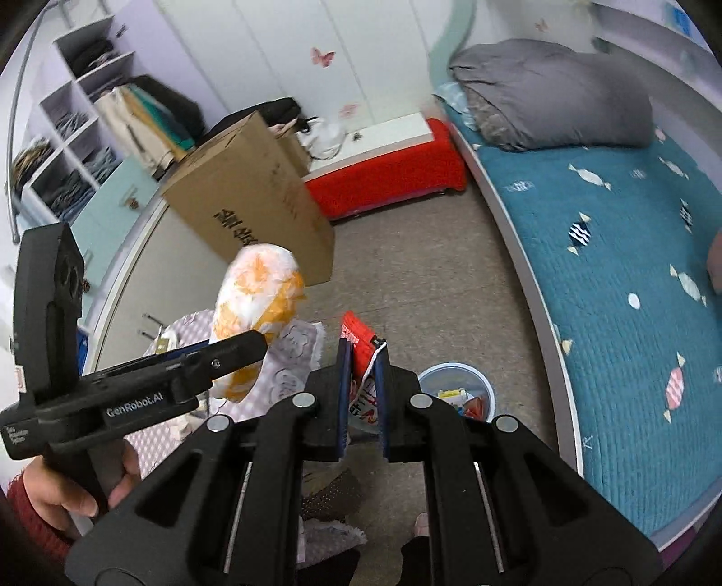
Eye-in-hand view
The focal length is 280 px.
1. Range to the little trash bin located at (x=469, y=379)? Use a full sentence.
By my estimate, the little trash bin located at (x=469, y=379) is 71.3 centimeters from the camera.
2. From the camera, how far is pixel (x=393, y=257)? Use a full sentence.
The camera is separated from pixel (x=393, y=257) by 131.7 centimeters.
3. So how much further back is pixel (x=444, y=96) than the red wrapper located at (x=357, y=335), then? Use a full sentence.
Depth-wise, pixel (x=444, y=96) exceeds the red wrapper located at (x=357, y=335) by 101.9 centimeters.
